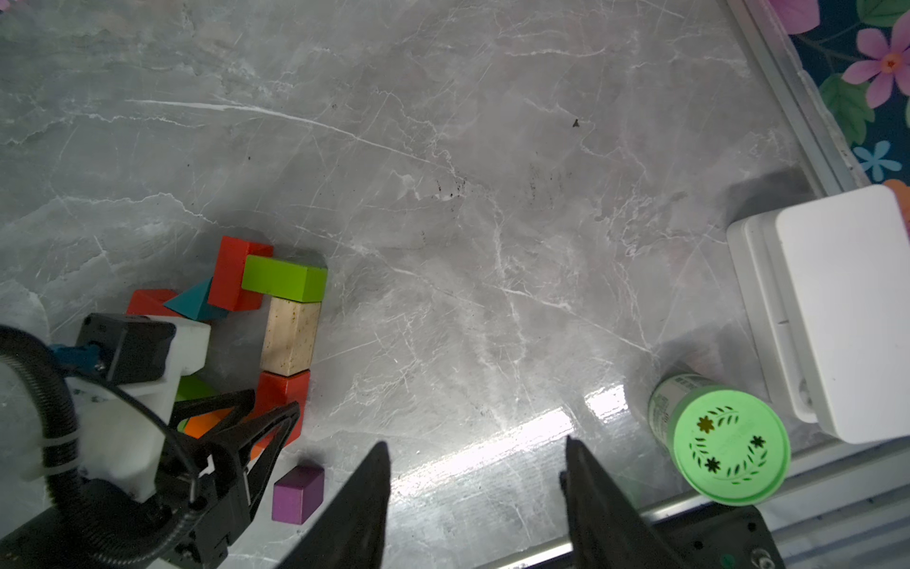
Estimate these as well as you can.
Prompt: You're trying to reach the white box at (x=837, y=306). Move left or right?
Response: right

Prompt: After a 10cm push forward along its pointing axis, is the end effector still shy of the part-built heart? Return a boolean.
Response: True

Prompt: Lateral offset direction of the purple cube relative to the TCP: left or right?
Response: left

